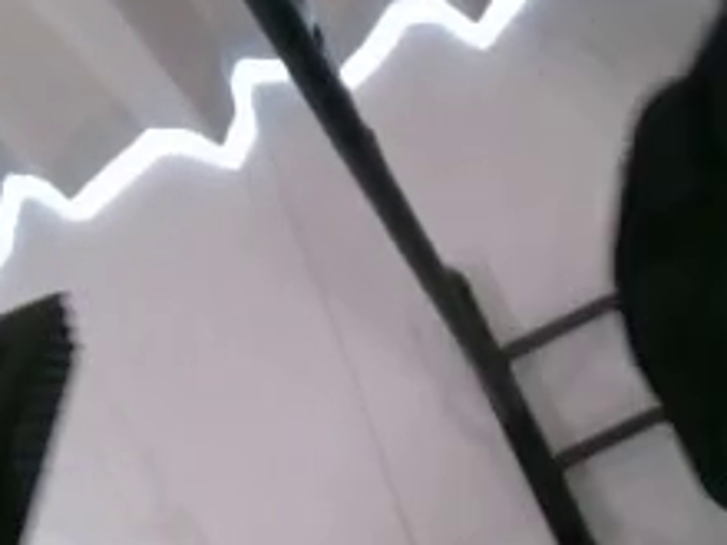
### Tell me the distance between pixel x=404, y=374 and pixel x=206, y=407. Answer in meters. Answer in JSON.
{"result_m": 0.24}

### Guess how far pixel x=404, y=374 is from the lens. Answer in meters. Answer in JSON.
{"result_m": 1.24}

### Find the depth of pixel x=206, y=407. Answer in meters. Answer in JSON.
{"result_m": 1.29}

